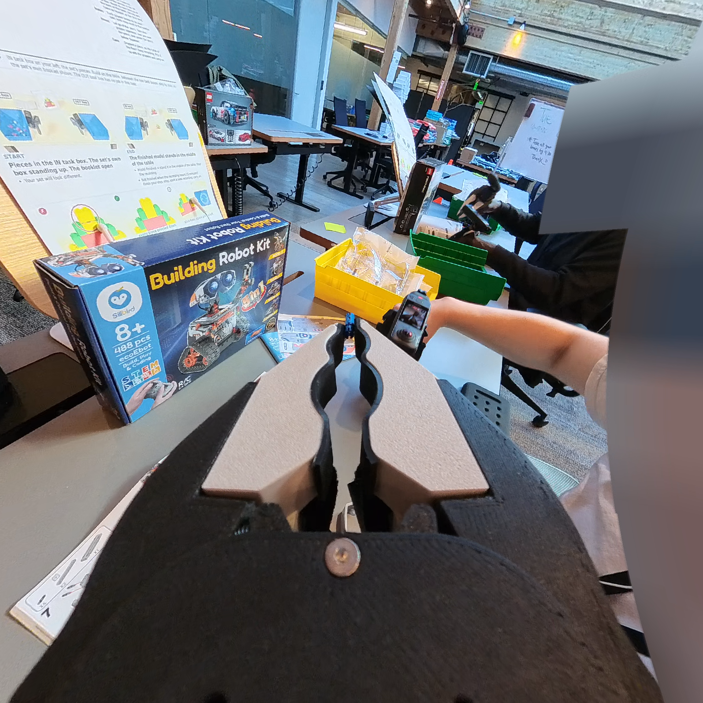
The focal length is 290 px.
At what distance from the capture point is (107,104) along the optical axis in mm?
358

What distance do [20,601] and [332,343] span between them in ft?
1.307

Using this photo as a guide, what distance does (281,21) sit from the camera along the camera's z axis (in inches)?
181.59

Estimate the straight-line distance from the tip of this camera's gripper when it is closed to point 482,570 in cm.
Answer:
11.8

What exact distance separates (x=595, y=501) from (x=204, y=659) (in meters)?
0.453

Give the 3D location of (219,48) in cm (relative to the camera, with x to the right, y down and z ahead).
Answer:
(-178.4, -407.9, 397.6)

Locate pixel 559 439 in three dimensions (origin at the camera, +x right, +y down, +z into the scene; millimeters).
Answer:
(1118, 475, 1585)

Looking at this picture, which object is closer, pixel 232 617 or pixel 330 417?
pixel 232 617

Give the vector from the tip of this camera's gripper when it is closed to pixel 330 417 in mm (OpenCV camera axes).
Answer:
(-34, 126, 344)

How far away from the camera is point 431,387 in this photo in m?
0.092

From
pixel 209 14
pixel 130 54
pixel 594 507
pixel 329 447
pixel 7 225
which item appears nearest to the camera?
pixel 329 447

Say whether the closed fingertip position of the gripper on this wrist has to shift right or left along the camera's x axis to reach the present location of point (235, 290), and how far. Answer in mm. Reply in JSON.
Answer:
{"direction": "left", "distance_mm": 178}

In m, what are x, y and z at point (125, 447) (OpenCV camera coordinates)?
(-0.295, 0.125, 0.384)

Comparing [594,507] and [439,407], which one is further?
[594,507]

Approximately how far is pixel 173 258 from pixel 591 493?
565 mm

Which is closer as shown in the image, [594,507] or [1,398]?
[594,507]

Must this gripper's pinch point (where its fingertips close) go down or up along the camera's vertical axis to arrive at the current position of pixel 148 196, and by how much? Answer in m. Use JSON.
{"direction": "up", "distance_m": 0.205}

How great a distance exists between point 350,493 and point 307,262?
68.7 cm

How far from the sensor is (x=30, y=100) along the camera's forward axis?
29.6 cm

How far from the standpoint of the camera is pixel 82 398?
1.419ft

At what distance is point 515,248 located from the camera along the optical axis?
4.700 ft

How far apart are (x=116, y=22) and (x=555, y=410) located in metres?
2.191

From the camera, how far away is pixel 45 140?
1.016 ft

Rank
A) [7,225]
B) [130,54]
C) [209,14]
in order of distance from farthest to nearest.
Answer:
[209,14]
[130,54]
[7,225]

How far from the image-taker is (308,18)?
4.978 m

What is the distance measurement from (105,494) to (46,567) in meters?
0.072

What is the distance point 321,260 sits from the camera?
71.5cm
